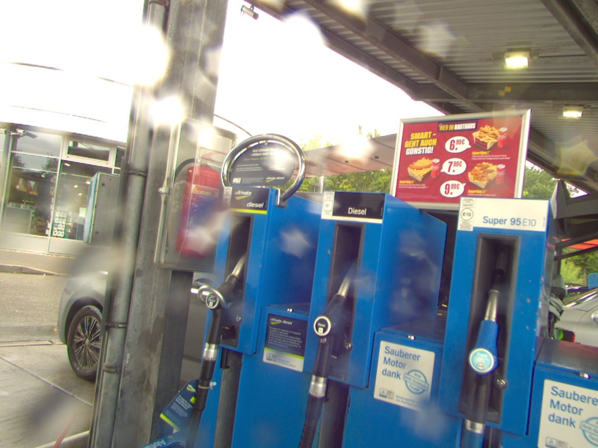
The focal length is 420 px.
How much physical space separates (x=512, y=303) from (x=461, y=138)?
1.16 metres

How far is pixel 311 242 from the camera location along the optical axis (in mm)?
1513

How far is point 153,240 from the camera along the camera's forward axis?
2035 millimetres

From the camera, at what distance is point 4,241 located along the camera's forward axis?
44.3 ft

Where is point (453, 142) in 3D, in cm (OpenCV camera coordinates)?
(48, -24, 129)

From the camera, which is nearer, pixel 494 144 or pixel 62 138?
pixel 494 144

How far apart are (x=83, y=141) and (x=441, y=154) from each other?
47.8 ft

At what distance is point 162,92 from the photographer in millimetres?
2106

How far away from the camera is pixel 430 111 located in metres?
1.41

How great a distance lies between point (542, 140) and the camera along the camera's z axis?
121cm

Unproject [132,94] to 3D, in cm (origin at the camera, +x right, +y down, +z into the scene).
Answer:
(-83, -63, 222)

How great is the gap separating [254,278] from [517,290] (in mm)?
1653

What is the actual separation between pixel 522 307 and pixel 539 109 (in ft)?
3.51

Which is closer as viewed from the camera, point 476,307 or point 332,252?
point 332,252

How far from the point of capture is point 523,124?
50.6 inches

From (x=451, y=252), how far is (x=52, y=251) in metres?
14.5

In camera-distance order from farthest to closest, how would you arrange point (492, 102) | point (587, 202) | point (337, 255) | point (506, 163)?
point (587, 202), point (337, 255), point (492, 102), point (506, 163)

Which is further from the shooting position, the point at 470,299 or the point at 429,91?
the point at 470,299

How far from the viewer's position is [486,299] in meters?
2.20

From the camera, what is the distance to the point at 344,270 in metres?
1.76

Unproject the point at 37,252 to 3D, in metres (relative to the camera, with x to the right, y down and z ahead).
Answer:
(-7.97, 0.84, 13.44)

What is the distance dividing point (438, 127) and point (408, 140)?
0.34 feet

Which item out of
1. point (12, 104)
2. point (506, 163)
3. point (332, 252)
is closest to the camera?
point (506, 163)
